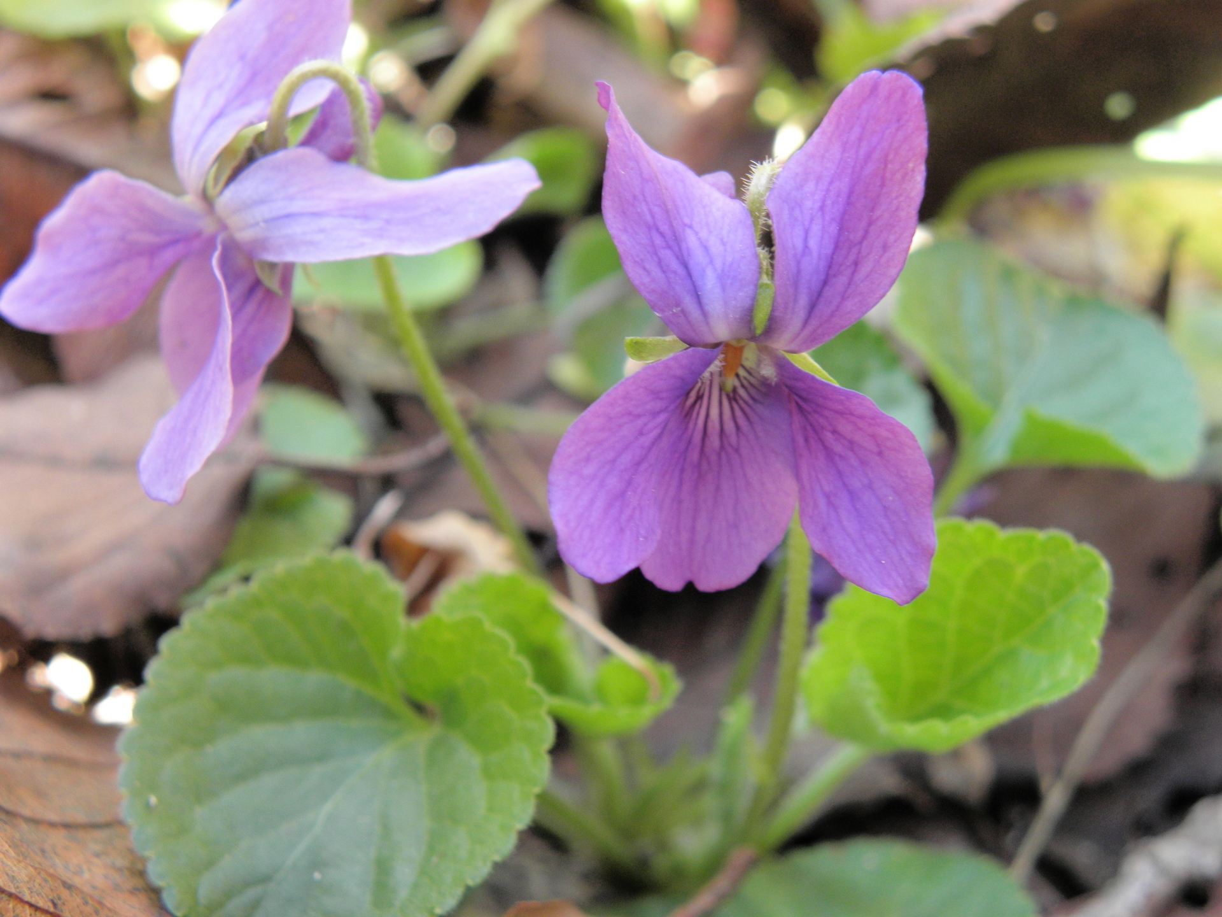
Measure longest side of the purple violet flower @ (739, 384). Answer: Approximately 21mm.
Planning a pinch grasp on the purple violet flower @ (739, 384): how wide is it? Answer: Approximately 13mm.
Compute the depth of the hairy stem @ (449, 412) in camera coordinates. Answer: Approximately 72mm.
